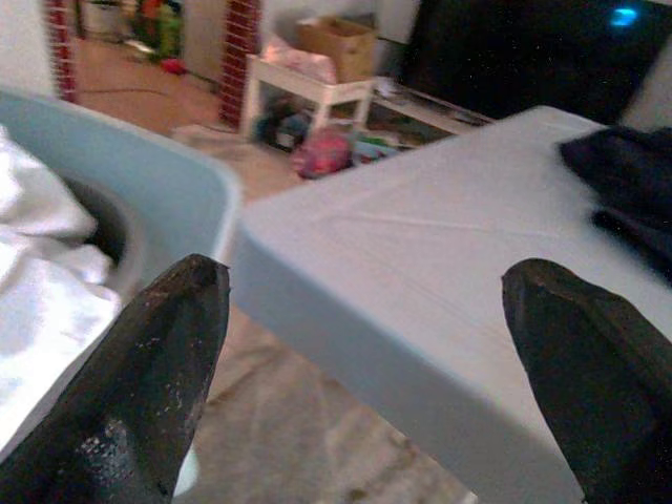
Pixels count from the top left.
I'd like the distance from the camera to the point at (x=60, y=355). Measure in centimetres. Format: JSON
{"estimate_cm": 24.0}
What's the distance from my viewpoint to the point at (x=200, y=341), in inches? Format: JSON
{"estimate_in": 3.3}
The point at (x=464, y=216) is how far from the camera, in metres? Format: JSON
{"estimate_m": 0.253}
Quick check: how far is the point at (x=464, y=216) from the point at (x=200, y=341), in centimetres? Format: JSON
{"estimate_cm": 20.2}
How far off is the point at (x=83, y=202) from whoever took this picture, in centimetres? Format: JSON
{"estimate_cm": 43.0}
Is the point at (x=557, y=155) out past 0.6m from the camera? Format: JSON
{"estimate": false}
